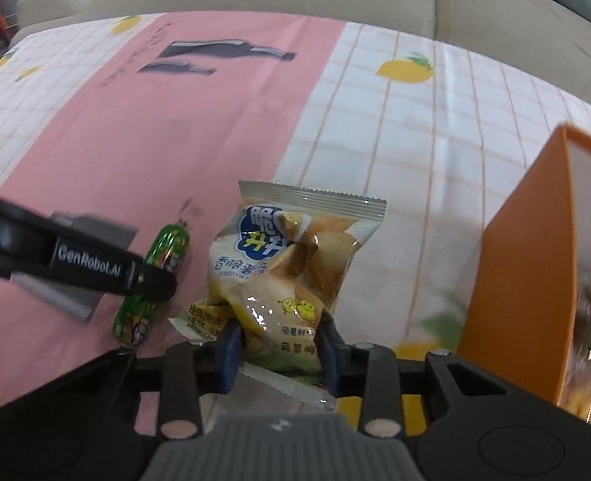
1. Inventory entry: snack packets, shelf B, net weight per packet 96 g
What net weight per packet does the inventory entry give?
96 g
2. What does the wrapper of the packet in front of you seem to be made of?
It seems to be made of thin, shiny plastic film.
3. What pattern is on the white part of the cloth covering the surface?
It has a grid of thin lines with yellow lemons printed on it.
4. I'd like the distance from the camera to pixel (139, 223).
24.9 cm
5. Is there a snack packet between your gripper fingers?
Yes, a crinkled packet is between the fingers.
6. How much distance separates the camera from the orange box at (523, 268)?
14.7 cm
